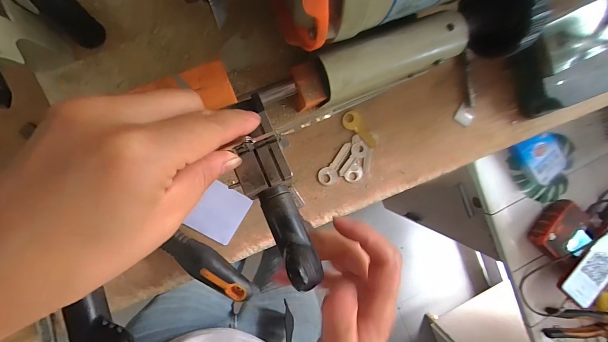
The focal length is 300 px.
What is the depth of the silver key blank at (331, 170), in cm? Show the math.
Endpoints: (351, 145), (317, 181)
Real size ≈ 5.2 cm
Size in pixels = sqrt((351 - 317)^2 + (181 - 145)^2) = 50 px
Distance = focal length * real size / size in pixels = 300 * 5.2 / 50 = 31.2 cm
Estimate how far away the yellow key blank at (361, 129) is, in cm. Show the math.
Endpoints: (342, 116), (377, 143)
Real size ≈ 4.6 cm
Size in pixels = sqrt((377 - 342)^2 + (143 - 116)^2) = 44 px
Distance = focal length * real size / size in pixels = 300 * 4.6 / 44 = 31.4 cm
